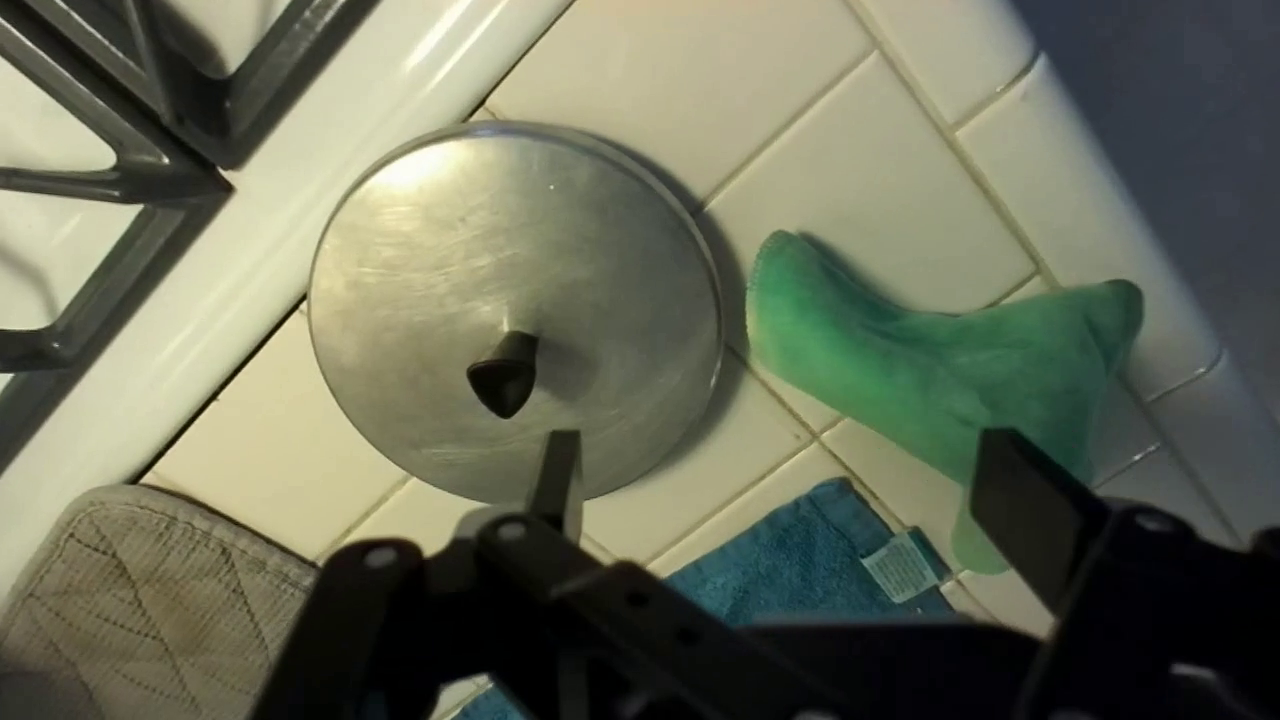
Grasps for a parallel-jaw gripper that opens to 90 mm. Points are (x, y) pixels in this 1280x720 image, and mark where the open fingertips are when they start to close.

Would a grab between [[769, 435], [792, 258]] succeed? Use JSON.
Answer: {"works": false, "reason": "off_balance"}

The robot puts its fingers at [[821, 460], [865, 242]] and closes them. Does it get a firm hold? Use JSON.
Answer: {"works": true}

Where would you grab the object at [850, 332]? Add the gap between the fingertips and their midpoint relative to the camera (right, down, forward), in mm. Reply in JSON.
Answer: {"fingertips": [[899, 478], [1041, 286]], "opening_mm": 80, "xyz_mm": [108, 8, 247]}

